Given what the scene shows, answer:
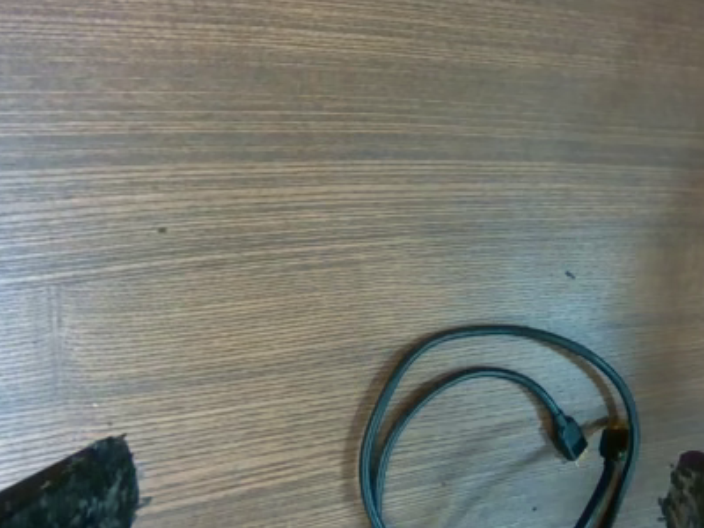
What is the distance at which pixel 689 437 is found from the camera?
340 mm

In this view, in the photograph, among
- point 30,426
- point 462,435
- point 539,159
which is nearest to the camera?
point 30,426

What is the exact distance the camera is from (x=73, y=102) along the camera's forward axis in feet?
0.850

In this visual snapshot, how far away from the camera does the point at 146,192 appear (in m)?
0.265

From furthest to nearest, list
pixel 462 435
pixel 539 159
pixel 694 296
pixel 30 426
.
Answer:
pixel 694 296, pixel 539 159, pixel 462 435, pixel 30 426

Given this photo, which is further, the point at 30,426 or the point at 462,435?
the point at 462,435

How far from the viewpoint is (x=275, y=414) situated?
0.273 meters

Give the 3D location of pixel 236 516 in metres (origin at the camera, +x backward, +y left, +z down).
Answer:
(-0.266, 0.052, 0.116)

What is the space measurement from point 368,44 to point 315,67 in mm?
32

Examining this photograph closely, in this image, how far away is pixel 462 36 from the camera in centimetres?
31.2

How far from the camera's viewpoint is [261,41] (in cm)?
28.3

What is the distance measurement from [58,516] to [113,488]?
0.013m

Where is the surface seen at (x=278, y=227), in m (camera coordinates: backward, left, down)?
(-0.279, 0.034, -0.017)

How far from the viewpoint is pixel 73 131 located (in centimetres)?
25.8

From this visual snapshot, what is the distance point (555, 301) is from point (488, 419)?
0.255ft

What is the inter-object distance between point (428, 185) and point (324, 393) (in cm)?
11.9

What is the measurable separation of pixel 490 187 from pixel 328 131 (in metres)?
0.094

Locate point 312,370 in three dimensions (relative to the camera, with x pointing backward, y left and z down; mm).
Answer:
(-279, 18, 52)

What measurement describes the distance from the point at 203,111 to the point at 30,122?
70 mm

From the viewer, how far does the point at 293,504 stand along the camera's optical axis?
0.273 m

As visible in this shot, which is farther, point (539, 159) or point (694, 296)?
point (694, 296)

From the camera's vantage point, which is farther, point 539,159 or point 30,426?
point 539,159

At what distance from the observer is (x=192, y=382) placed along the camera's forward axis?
265 millimetres
